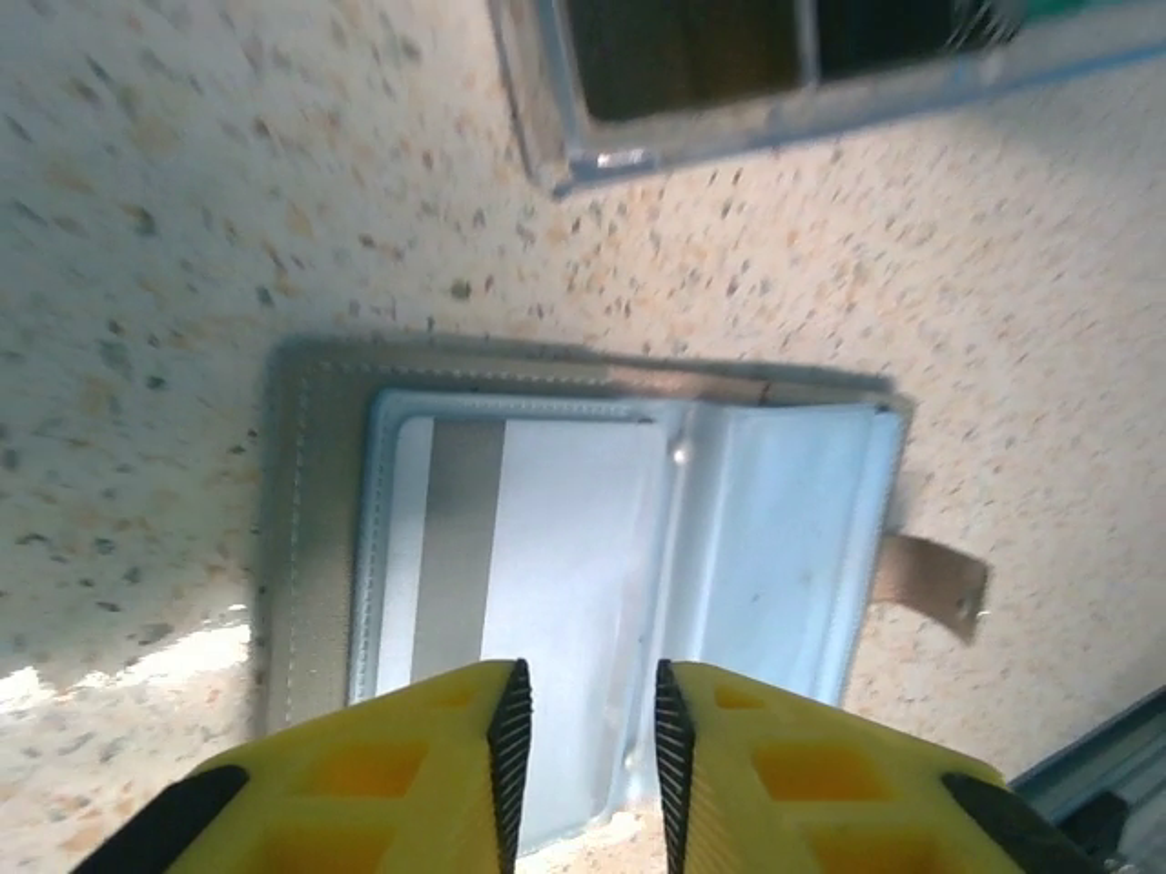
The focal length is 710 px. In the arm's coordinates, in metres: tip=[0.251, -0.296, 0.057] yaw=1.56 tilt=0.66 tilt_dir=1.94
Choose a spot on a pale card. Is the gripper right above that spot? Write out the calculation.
Pale card: at (531, 548)
Where the gripper would land: (471, 594)
Gap right in the picture ≈ 0.011 m
Gap up in the picture ≈ 0.005 m
Picture right, in the arm's axes = (cos(yaw), sin(yaw)) = (cos(1.56), sin(1.56)) = (0.011, 1.000)
Picture up, in the arm's axes = (-sin(yaw), cos(yaw)) = (-1.000, 0.011)
Move = gap right × picture right + gap up × picture up = 0.011 × (0.011, 1.000) + 0.005 × (-1.000, 0.011) = (-0.005, 0.011) m
Target = tip + move = (0.251, -0.296) + (-0.005, 0.011) = (0.246, -0.285) m
Length of the move = √((-0.005)² + 0.011²) = 0.012 m
Lined up (within 0.02 m)? 0.012 < 0.02, so yes
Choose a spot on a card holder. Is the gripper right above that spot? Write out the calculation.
Card holder: at (784, 528)
Where the gripper would land: (471, 594)
Gap right in the picture ≈ 0.077 m
Gap up in the picture ≈ -0.005 m, ignoring height (the point only appears above the landing spot because of the viewpoint)
Picture right, in the arm's axes = (cos(yaw), sin(yaw)) = (cos(1.56), sin(1.56)) = (0.011, 1.000)
Picture up, in the arm's axes = (-sin(yaw), cos(yaw)) = (-1.000, 0.011)
Move = gap right × picture right + gap up × picture up = 0.077 × (0.011, 1.000) + (-0.005) × (-1.000, 0.011) = (0.006, 0.077) m
Target = tip + move = (0.251, -0.296) + (0.006, 0.077) = (0.257, -0.219) m
Length of the move = √(0.006² + 0.077²) = 0.077 m
Lined up (within 0.02 m)? 0.077 ≥ 0.02, so no
